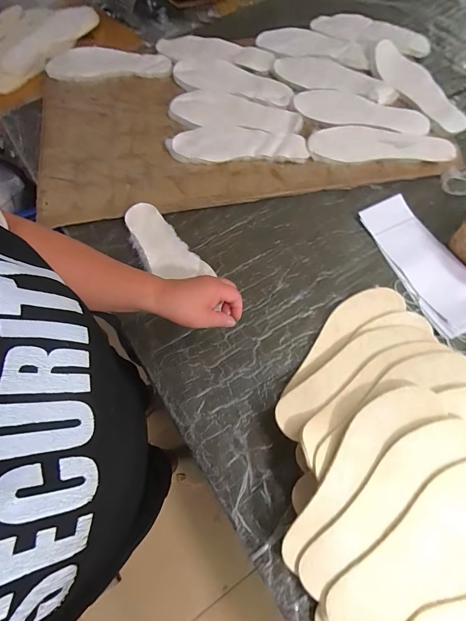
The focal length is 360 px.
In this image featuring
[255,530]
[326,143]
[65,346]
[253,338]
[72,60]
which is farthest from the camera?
[72,60]

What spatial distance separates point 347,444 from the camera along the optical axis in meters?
0.430

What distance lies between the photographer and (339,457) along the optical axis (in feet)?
1.390

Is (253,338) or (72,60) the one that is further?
(72,60)

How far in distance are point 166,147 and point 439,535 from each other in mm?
748

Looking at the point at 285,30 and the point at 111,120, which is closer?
the point at 111,120

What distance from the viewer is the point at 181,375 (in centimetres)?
54.8

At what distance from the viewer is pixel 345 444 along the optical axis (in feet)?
1.412

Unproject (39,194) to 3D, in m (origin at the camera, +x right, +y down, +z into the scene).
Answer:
(-0.372, -0.224, 0.686)

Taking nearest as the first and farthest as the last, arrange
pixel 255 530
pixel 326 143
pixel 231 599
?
pixel 255 530
pixel 326 143
pixel 231 599

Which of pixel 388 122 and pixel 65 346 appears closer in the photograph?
pixel 65 346

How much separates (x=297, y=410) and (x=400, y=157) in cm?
54.2

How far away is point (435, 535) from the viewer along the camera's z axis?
15.21 inches

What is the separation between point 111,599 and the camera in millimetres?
1033

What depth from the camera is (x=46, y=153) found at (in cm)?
73.2

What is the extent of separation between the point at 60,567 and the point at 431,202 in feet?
2.491

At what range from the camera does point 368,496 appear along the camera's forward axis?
40.3cm

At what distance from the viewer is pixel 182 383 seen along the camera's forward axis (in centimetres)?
54.3

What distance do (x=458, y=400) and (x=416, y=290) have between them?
20.3cm

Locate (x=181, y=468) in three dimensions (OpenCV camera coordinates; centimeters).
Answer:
(-17.4, 53.1, 119.7)

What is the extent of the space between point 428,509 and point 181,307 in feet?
1.199

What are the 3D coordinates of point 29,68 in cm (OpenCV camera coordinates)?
(-47.3, -56.3, 83.1)

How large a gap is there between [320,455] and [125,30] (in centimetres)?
106.3
